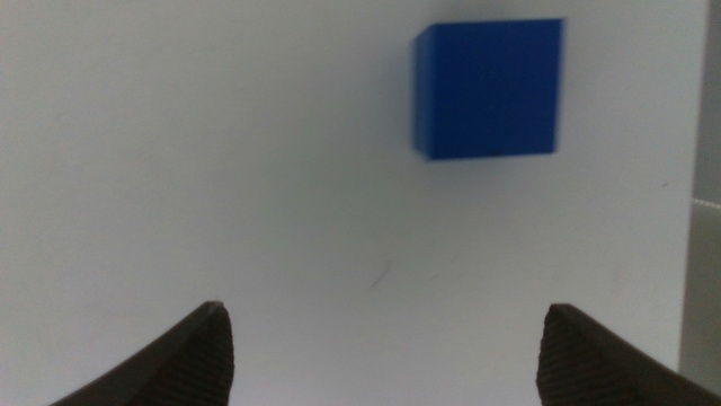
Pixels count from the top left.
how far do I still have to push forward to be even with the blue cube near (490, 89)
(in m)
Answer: 0.104 m.
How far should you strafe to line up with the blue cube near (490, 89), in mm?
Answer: Right by 44 mm.
